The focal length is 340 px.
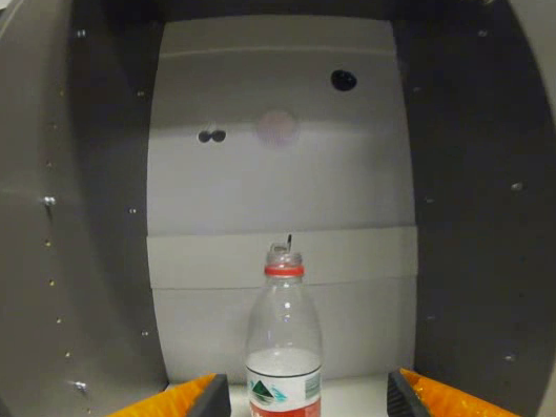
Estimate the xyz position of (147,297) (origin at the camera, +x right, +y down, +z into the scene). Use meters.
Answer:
(-0.169, 0.128, 0.395)

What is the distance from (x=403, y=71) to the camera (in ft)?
1.38

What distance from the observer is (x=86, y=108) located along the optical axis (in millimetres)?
262

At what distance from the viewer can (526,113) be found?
17.9cm

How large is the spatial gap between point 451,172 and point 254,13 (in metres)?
0.39

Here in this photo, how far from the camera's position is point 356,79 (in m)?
0.44

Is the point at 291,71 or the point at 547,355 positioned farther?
the point at 291,71

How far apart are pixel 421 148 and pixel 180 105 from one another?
32.7 cm

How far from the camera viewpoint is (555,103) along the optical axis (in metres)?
0.15

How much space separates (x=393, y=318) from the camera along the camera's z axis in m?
0.40

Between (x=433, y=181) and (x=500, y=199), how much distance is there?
5.12 inches

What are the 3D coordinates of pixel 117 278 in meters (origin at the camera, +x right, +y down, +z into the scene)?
(-0.171, 0.082, 0.319)

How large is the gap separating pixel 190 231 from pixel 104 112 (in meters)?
0.20

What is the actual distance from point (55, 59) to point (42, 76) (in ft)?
0.08

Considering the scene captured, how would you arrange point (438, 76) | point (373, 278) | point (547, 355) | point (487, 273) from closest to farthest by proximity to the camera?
point (547, 355) < point (487, 273) < point (438, 76) < point (373, 278)

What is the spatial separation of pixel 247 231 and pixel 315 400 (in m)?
0.24

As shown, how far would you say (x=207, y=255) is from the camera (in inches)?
15.94

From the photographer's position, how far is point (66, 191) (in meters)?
0.24

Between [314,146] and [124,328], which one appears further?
[314,146]

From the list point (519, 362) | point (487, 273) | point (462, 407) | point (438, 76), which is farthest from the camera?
point (438, 76)

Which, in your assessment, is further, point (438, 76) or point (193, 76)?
point (193, 76)

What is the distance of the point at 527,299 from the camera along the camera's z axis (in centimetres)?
18.2

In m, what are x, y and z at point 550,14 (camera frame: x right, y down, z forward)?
(0.168, -0.145, 0.124)
